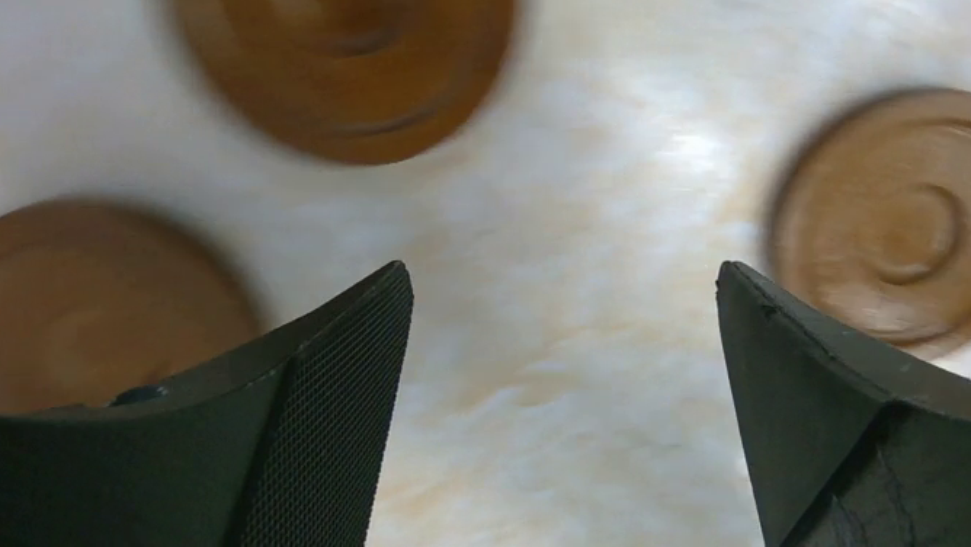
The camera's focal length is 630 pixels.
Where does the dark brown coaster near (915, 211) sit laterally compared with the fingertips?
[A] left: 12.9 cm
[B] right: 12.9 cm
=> B
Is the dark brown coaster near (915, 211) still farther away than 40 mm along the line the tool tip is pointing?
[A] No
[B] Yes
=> B
